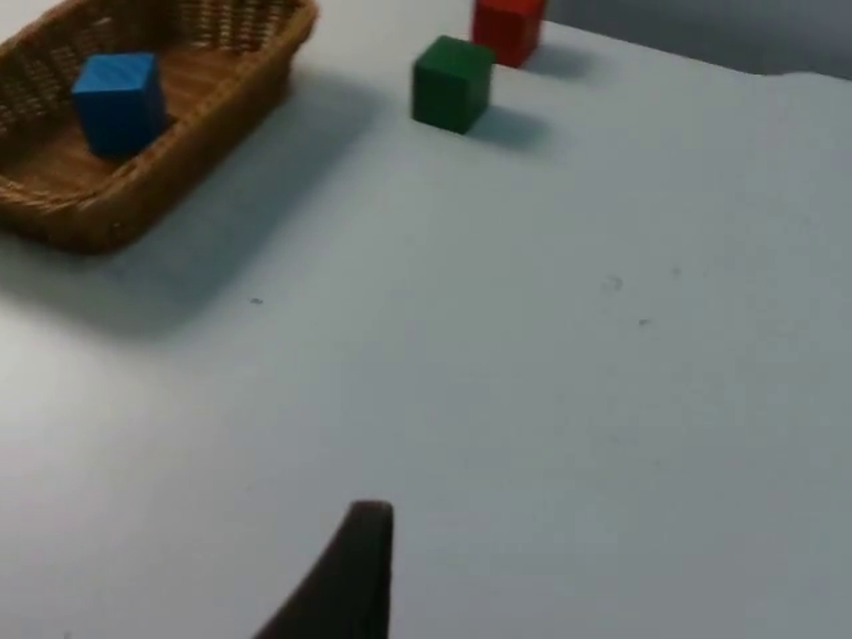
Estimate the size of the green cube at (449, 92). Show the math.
Actual span ≈ 6.9 cm
Edges: (440, 126), (463, 40)
Span in pixels = √((463 - 440)² + (126 - 40)²) = 89 px
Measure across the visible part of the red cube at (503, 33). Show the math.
Actual span ≈ 6.0 cm
Edges: (473, 33), (539, 33)
Span in pixels = 539 - 473 = 66 px
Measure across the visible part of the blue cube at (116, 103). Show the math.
Actual span ≈ 6.4 cm
Edges: (76, 112), (163, 93)
Span in pixels = √((163 - 76)² + (112 - 93)²) = 89 px
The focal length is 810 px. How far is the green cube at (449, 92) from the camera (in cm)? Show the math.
Depth = focal length · actual span / span in pixels = 810 · 6.9 / 89 = 62.8 cm
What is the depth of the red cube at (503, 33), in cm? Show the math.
Depth = focal length · actual span / span in pixels = 810 · 6.0 / 66 = 73.6 cm
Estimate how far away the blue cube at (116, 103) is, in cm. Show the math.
Depth = focal length · actual span / span in pixels = 810 · 6.4 / 89 = 58.2 cm
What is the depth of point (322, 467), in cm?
44.8
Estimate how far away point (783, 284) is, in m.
0.543
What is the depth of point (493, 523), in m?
0.427
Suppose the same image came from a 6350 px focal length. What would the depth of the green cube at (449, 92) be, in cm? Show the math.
Depth = focal length · actual span / span in pixels = 6350 · 6.9 / 89 = 492.3 cm
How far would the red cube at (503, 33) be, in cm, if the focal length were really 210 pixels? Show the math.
Depth = focal length · actual span / span in pixels = 210 · 6.0 / 66 = 19.1 cm
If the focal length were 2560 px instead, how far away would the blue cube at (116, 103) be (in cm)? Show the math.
Depth = focal length · actual span / span in pixels = 2560 · 6.4 / 89 = 184.1 cm
